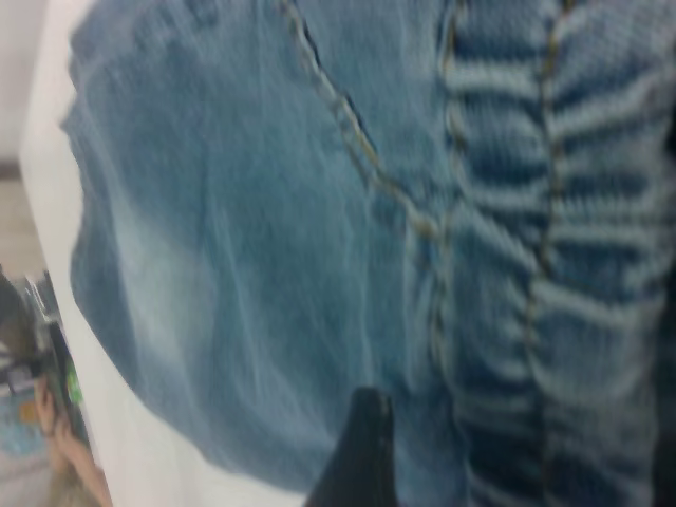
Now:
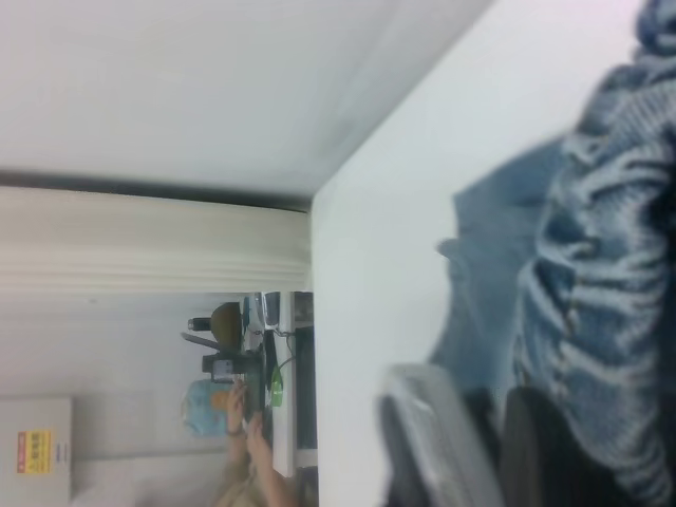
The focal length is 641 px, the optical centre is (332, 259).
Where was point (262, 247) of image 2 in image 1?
out of view
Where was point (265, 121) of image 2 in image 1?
out of view
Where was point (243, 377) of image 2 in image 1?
[41, 377]
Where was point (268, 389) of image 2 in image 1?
[65, 381]
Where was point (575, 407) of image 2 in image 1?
on the gripper
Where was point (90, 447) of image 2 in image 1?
out of view
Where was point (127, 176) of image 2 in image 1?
out of view
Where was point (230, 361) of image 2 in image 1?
[22, 364]
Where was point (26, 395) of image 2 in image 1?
out of view
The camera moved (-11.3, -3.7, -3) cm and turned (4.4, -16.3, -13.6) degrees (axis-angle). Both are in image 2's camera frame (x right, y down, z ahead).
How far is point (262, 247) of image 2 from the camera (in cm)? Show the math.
Match in image 1: out of view, so can't triangulate
Depth by eye ≈ 116.6 cm
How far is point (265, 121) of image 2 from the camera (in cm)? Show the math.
Match in image 1: out of view, so can't triangulate
Depth by eye ≈ 82.7 cm
